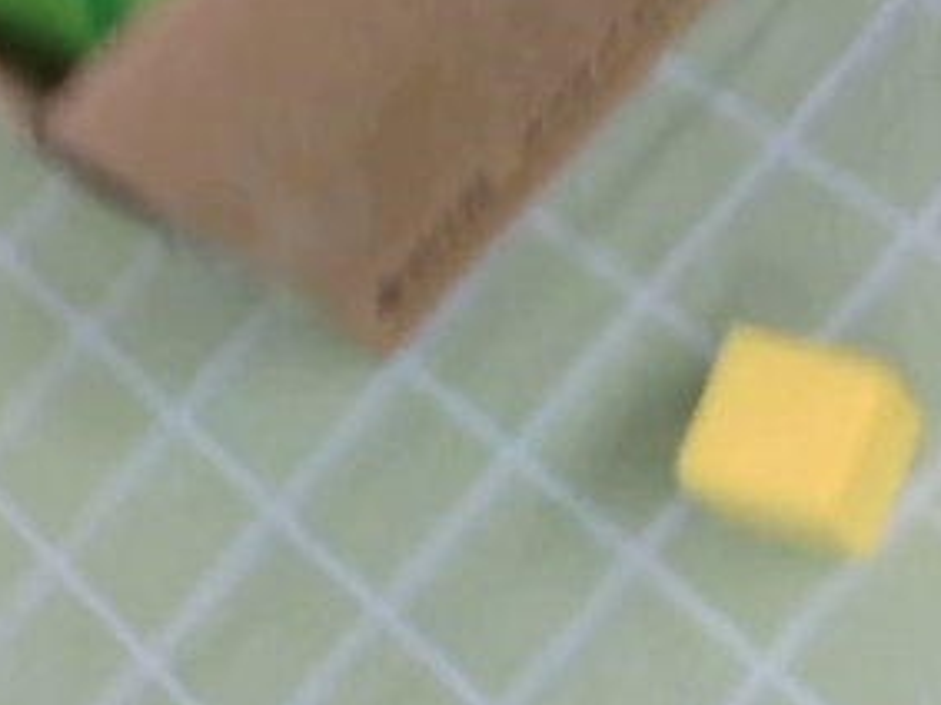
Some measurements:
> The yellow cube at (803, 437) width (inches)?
Approximately 1.9 in
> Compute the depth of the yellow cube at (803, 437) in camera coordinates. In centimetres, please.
Approximately 41.5 cm
